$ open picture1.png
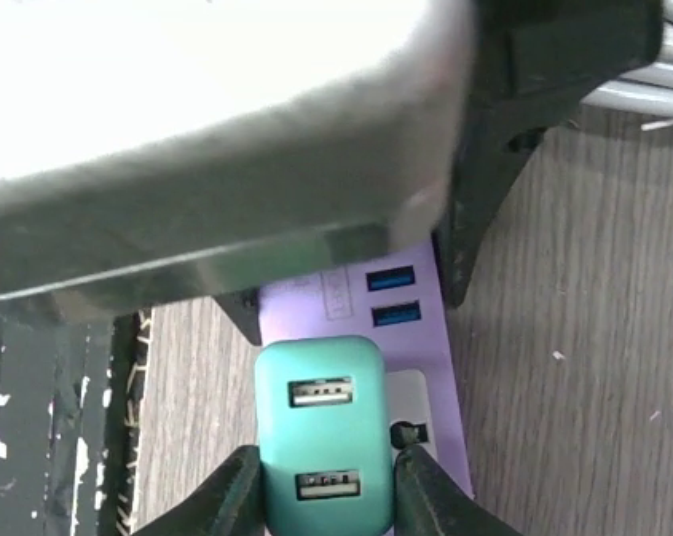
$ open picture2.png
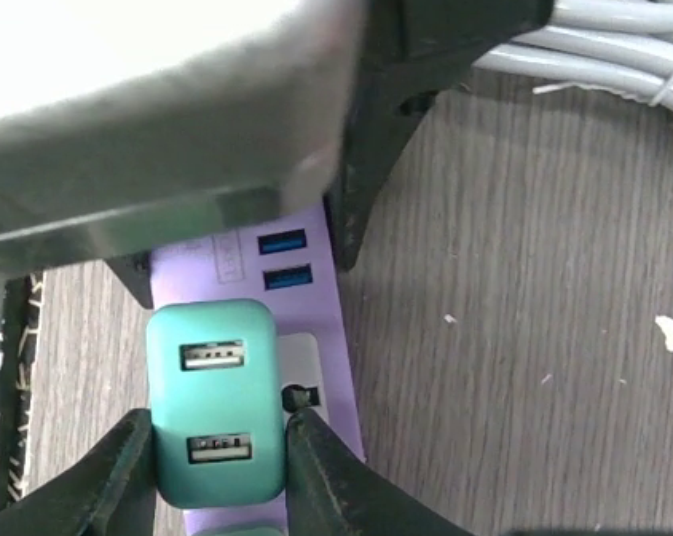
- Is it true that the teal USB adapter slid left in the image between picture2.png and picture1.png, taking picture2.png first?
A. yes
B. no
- B. no
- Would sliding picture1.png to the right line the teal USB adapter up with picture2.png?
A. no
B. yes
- A. no
